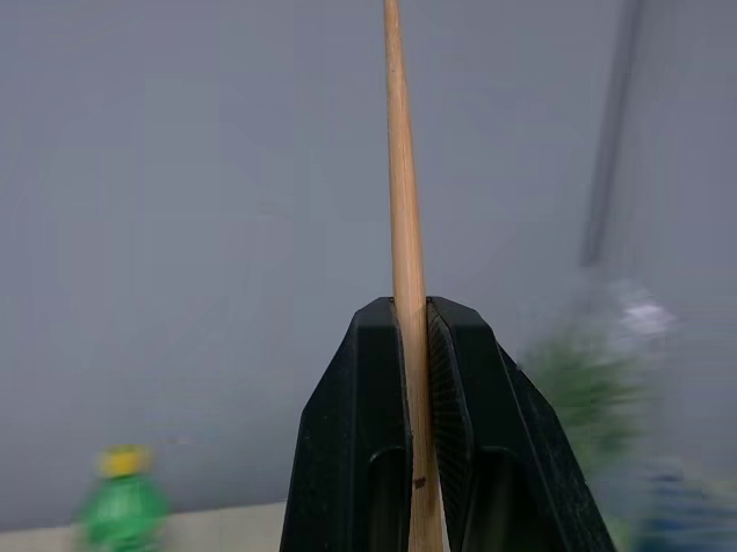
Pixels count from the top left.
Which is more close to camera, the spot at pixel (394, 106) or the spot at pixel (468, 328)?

the spot at pixel (468, 328)

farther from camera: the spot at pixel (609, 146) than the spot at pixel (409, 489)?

yes

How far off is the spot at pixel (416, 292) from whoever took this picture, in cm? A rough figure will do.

9 centimetres

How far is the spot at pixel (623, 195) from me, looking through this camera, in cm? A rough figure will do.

75 centimetres

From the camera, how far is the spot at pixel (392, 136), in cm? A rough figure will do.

12 centimetres

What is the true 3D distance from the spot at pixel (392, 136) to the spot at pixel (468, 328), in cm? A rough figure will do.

6 centimetres

